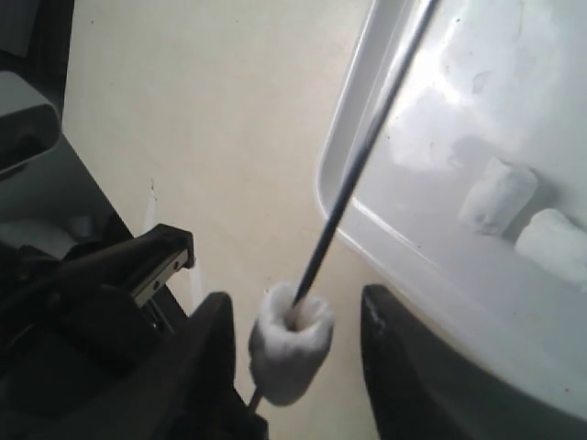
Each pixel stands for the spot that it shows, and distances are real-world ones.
### If I drew a straight line from the point at (355, 250) to the point at (381, 261), how long would it be? Tell me briefly.
I'd say 1.6 centimeters.

### If I drew a straight line from the point at (553, 401) to the point at (155, 416), how long would it be? Tell me briefly.
I'd say 15.3 centimeters.

### If I drew a straight line from the point at (477, 223) to the point at (429, 63), how long would it be? Tell me briefly.
I'd say 7.8 centimeters.

